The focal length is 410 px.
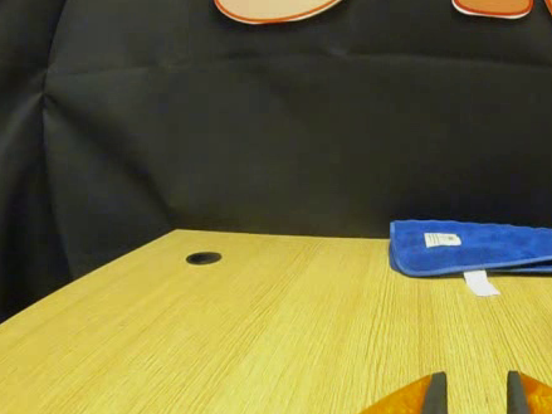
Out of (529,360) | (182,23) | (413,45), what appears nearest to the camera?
(529,360)

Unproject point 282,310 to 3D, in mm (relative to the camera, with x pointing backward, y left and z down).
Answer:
(-447, -1, 129)

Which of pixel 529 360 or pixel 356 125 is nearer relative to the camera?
pixel 529 360

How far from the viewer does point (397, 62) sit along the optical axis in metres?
0.548

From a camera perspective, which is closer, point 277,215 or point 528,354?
point 528,354

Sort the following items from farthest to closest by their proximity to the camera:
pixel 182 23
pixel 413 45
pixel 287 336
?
pixel 182 23, pixel 413 45, pixel 287 336

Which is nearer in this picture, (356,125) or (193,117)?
(356,125)

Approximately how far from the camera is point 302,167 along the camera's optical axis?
0.662m

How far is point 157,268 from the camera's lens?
1.948 ft

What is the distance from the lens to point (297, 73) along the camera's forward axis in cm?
61.8

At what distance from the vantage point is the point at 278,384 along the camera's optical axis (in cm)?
30.5

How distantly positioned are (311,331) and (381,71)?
1.396 feet

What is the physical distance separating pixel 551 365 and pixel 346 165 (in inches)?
17.90

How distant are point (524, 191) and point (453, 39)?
0.292 meters

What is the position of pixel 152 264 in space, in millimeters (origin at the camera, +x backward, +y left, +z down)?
(-611, 202, 95)

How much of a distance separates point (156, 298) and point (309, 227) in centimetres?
31.3

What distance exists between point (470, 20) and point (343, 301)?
47.6 cm

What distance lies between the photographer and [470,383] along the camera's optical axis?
0.864ft

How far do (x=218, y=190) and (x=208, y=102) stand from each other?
0.174 meters

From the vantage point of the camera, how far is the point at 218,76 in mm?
669

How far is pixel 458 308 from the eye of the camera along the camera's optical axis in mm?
396

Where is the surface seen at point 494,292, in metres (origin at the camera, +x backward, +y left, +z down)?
(-0.419, -0.255, 0.121)

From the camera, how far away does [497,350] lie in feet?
0.982
